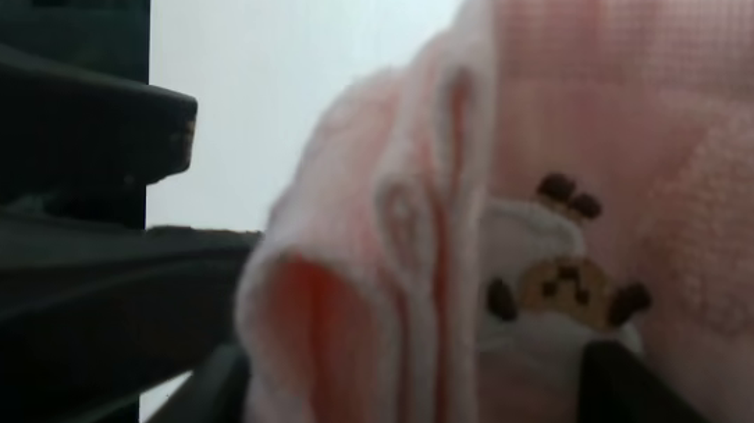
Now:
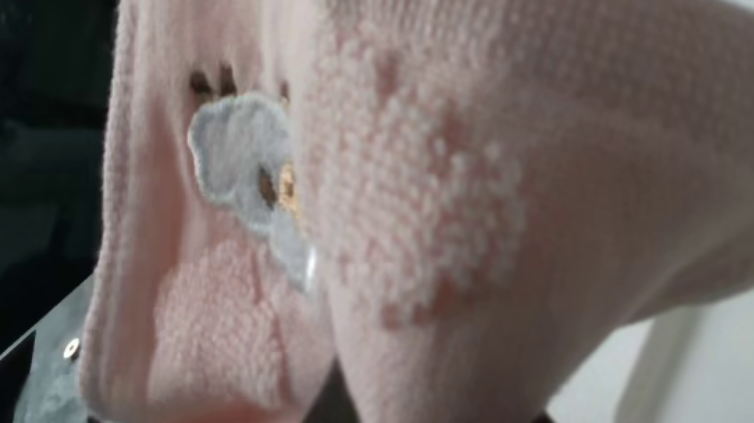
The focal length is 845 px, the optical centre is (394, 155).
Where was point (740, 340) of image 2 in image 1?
out of view
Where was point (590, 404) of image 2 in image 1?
out of view
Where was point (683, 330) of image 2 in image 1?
out of view
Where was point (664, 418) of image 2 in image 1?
out of view
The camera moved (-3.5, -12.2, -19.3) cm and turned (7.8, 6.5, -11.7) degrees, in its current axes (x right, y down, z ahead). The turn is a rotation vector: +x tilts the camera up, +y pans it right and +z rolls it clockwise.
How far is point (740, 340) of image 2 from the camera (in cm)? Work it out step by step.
In image 1: out of view, so can't triangulate
Estimated depth ≈ 30.1 cm
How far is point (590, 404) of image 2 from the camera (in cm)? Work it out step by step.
In image 1: out of view, so can't triangulate
Estimated depth ≈ 34.6 cm
